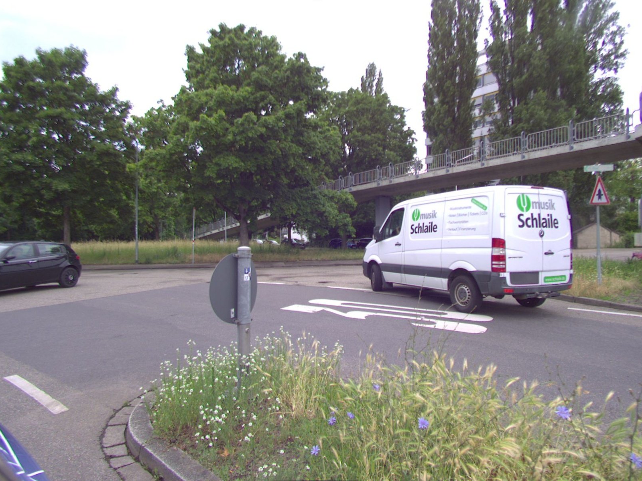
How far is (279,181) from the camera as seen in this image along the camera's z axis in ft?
80.9

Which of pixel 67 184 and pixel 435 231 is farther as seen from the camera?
pixel 67 184

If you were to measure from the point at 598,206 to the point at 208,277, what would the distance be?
40.5 feet

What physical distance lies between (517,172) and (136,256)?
22249mm

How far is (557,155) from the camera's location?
19.7m

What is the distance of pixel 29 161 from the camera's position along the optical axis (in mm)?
20174

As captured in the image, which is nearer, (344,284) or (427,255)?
(427,255)

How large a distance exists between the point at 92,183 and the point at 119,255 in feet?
16.9

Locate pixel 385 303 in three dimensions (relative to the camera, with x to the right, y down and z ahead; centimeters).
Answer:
(143, 135, 884)

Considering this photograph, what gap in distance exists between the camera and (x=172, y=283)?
1328cm

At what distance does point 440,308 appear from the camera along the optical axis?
8227 mm

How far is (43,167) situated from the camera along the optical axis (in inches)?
819

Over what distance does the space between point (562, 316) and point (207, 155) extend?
60.4 ft

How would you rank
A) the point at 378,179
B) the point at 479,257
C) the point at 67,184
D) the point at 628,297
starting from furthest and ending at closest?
the point at 378,179 → the point at 67,184 → the point at 628,297 → the point at 479,257

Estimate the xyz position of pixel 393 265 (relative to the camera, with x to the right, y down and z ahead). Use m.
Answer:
(1.75, 0.58, 9.63)

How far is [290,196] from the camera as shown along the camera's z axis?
2408 cm

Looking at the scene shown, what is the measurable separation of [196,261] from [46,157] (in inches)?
366

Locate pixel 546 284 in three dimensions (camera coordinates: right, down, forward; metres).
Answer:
(3.78, 0.73, 6.73)

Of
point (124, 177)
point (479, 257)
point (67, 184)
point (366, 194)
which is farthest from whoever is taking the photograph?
point (366, 194)

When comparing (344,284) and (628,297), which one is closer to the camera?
(628,297)

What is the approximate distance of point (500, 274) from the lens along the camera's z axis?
679 centimetres

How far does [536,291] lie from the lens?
6.71 m

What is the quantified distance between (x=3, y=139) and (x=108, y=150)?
5.45 m
